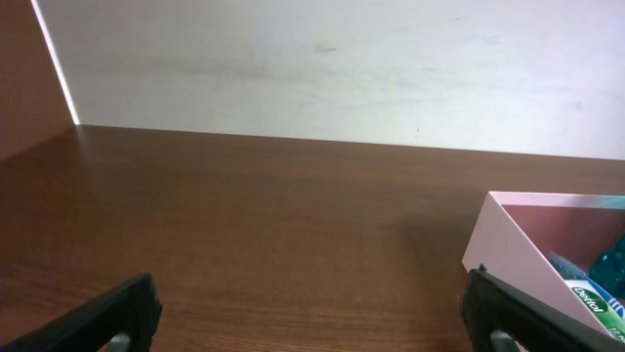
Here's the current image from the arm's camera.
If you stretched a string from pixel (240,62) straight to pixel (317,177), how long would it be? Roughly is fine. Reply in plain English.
The real-world distance between pixel (240,62) and pixel (317,177) is approximately 26 cm.
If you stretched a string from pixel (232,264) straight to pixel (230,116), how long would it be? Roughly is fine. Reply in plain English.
The real-world distance between pixel (232,264) and pixel (230,116) is approximately 37 cm.
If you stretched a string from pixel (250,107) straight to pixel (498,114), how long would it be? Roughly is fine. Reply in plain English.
The real-world distance between pixel (250,107) and pixel (498,114) is approximately 46 cm.
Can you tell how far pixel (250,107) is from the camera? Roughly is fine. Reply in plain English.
Relative to the camera, pixel (250,107) sits at a depth of 62 cm.
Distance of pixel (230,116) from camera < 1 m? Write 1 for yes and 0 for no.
1
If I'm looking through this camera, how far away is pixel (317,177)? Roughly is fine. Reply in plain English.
The estimated depth of pixel (317,177) from the camera is 50 cm.
